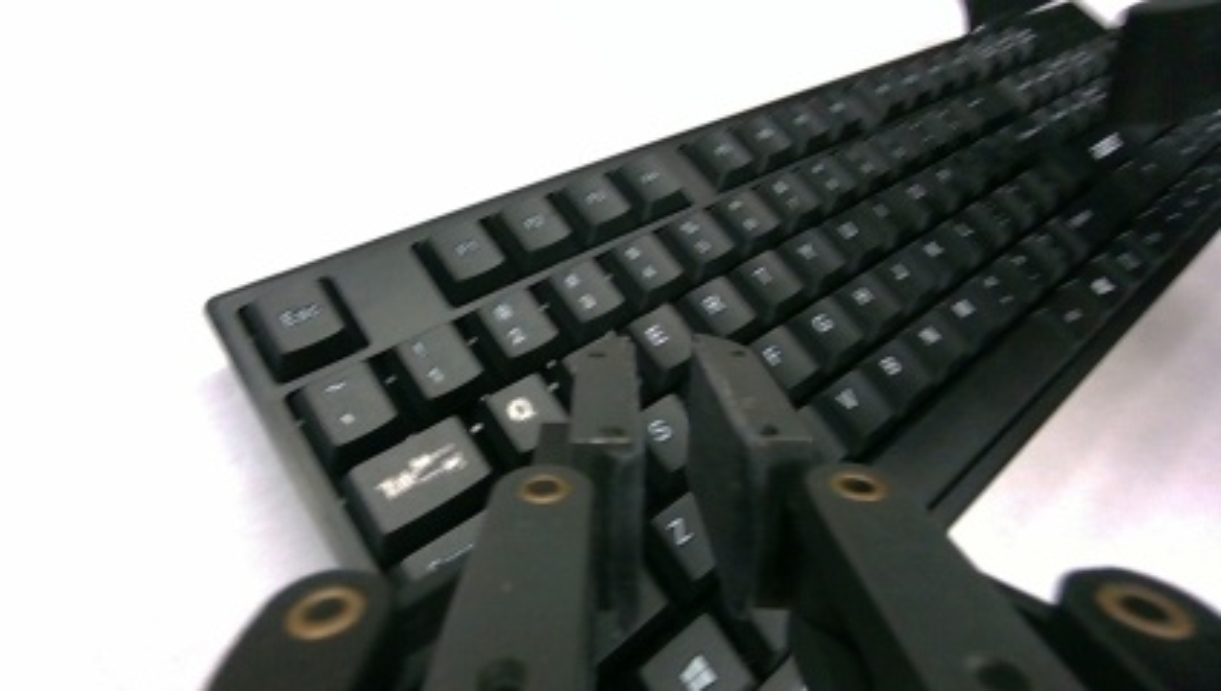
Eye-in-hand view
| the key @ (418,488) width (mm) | 24 |
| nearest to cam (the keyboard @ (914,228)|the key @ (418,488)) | key |
